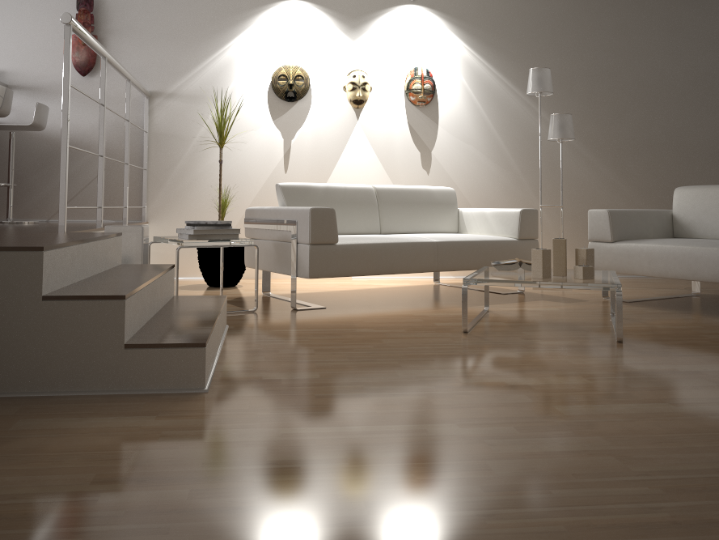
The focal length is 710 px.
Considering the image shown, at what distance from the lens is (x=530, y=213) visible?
15.7 feet

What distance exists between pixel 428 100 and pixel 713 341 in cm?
322

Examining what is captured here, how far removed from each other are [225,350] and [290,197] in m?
1.79

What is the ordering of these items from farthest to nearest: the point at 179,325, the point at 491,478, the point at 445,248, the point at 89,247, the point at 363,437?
the point at 445,248 > the point at 89,247 > the point at 179,325 > the point at 363,437 > the point at 491,478

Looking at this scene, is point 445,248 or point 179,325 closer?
point 179,325

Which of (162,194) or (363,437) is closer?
(363,437)

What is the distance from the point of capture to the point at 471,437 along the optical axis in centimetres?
188

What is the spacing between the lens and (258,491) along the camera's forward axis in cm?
153

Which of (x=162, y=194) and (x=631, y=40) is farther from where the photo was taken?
(x=631, y=40)

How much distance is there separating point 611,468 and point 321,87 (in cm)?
454

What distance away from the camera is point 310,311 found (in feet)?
13.2

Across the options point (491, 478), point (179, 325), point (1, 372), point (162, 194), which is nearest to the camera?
point (491, 478)

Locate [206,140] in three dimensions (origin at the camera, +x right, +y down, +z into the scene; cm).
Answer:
(-123, -104, 561)

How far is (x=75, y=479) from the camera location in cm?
157

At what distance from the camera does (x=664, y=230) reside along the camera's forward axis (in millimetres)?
4687

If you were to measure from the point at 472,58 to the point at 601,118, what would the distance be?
1238 mm

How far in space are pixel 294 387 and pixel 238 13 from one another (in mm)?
4105

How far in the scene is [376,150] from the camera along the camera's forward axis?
19.0 feet

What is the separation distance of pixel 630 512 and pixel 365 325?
2.16 meters

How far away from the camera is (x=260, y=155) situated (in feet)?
18.6

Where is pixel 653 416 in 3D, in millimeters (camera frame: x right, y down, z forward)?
(825, 403, 2083)

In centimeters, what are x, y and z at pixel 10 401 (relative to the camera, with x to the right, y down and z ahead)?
(-104, 38, 216)

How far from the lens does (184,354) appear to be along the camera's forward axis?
89.5 inches
